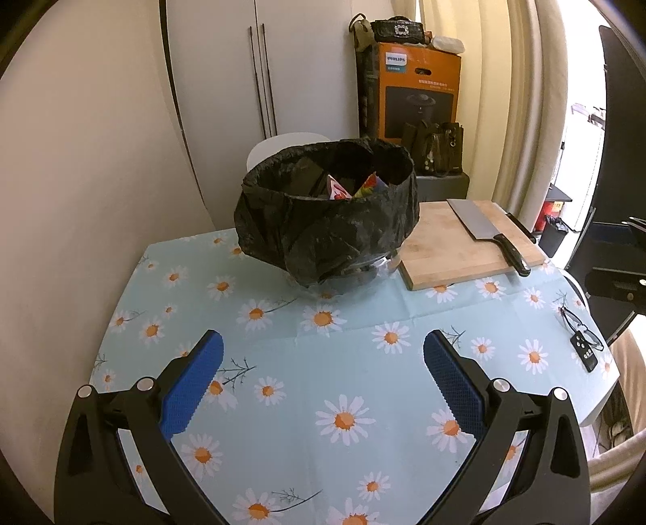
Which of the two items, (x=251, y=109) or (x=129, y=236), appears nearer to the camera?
(x=129, y=236)

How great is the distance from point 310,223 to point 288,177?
0.686ft

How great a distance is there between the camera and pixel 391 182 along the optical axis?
1.322ft

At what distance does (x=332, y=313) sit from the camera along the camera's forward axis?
1.215 ft

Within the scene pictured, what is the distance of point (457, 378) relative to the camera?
0.076 metres

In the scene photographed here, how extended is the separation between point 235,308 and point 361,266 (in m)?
0.218

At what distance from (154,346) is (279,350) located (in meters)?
0.223

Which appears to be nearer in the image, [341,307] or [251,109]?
[341,307]

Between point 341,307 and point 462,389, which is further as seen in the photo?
point 341,307

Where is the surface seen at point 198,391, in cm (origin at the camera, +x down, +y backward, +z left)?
(5.1, -8.0, 4.9)

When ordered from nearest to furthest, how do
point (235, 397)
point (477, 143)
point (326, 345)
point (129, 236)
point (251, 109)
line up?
point (235, 397) < point (326, 345) < point (129, 236) < point (477, 143) < point (251, 109)

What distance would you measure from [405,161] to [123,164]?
697 millimetres

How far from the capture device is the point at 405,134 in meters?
0.954

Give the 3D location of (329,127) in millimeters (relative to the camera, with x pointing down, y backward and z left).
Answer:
(-757, -1251, -41)

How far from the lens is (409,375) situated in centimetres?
28.4

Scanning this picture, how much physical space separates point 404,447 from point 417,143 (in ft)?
3.481

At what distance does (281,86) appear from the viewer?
1.056 meters

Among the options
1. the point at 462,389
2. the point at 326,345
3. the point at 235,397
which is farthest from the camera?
the point at 326,345

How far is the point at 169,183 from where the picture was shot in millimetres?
742

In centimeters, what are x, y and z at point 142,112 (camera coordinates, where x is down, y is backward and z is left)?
(-49.7, -54.5, 59.3)

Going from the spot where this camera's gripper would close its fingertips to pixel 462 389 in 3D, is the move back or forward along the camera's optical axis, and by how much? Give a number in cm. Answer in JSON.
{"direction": "back", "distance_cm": 5.9}

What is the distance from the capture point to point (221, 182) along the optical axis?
1.373m

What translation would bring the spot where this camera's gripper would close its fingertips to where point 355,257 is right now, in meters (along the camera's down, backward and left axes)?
(-0.042, -0.155, -0.038)

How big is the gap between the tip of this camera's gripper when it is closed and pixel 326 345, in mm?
215

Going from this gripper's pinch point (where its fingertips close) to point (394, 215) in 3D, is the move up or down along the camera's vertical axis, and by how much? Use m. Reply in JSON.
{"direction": "up", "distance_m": 0.091}

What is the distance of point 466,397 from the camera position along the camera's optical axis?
6.8 centimetres

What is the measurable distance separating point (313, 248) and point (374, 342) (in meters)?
0.157
